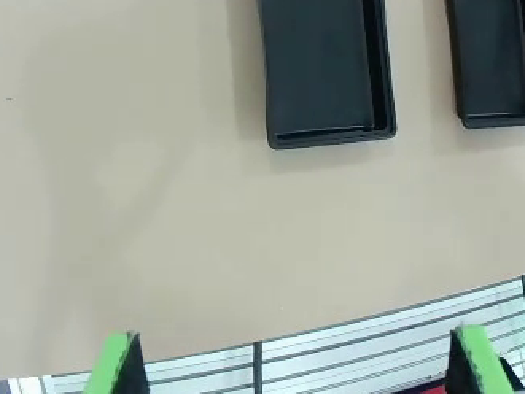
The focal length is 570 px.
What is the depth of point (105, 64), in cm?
52.4
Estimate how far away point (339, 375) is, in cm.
76.6
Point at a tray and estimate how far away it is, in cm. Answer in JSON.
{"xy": [322, 7], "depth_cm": 59.1}
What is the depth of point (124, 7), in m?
0.53
